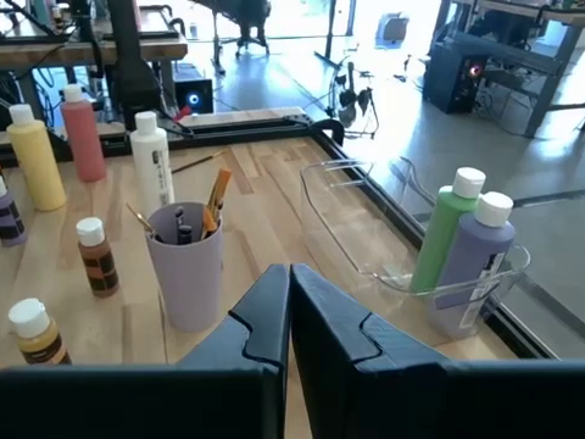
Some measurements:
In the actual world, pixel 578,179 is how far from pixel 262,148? approximately 98.6 in
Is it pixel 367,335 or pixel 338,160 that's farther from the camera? pixel 338,160
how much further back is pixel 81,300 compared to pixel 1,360 approximately 2.9 in
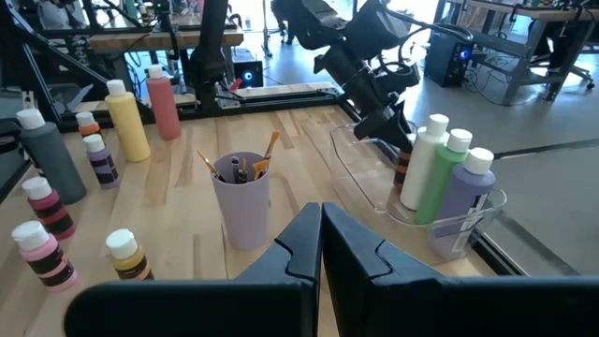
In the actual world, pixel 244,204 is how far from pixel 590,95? approximately 163.3 in
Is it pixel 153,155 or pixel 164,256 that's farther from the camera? pixel 153,155
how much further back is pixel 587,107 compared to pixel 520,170 approximately 33.2 in
